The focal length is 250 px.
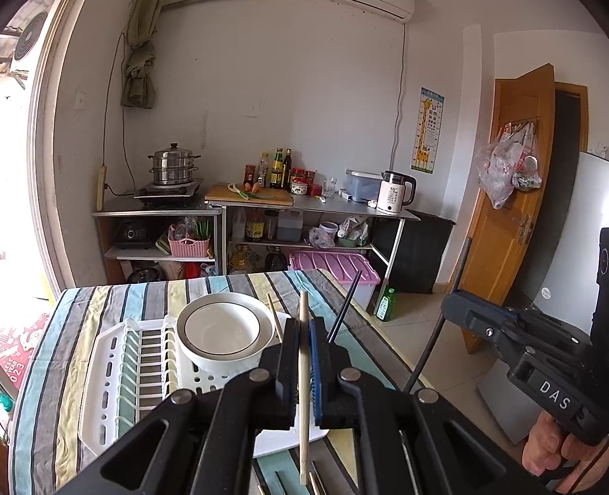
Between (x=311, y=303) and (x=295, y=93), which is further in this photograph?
(x=295, y=93)

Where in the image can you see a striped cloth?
(81, 306)

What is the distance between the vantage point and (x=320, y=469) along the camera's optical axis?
0.23m

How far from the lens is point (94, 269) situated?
1.01 m

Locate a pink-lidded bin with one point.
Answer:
(339,268)

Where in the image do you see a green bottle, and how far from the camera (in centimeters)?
(387, 303), 155.8 centimeters

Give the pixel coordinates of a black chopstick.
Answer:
(344, 306)

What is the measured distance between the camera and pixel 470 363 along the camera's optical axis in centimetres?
125.6

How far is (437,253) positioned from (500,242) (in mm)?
617

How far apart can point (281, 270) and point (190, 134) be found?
42.85 inches

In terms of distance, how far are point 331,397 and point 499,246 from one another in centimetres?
179.7

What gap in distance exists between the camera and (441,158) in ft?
5.80

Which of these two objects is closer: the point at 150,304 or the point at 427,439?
the point at 427,439

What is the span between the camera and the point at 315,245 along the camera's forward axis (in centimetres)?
165.4

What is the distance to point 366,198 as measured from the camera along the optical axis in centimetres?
154.2

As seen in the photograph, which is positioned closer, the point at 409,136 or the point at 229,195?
the point at 229,195

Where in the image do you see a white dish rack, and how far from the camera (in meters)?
(114, 371), 0.283 meters

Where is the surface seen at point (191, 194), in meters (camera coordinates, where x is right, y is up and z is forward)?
(-0.546, 0.263, 1.114)

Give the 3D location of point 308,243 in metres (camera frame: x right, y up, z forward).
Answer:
(0.027, 0.028, 1.668)

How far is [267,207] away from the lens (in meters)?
1.19

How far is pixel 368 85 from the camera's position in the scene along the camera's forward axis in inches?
56.77

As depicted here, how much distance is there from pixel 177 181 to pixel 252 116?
0.63 meters

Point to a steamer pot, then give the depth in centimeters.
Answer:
(172, 163), 113.8 centimeters
